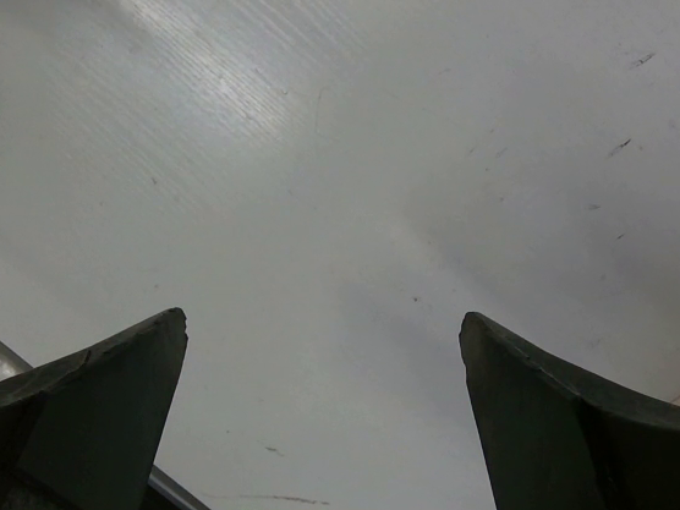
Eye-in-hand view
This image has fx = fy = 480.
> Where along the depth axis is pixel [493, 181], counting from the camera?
Around 234 millimeters.
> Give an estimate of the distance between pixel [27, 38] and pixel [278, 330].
Around 215 millimeters.
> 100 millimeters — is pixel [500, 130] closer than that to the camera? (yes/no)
No.
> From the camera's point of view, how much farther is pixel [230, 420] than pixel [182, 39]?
Around 87 millimeters.
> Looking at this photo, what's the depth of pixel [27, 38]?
Around 262 millimeters.
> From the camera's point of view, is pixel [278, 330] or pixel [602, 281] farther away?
Pixel [278, 330].
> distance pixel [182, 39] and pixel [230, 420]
Around 241 millimeters.
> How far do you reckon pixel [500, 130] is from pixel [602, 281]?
Around 92 millimeters.
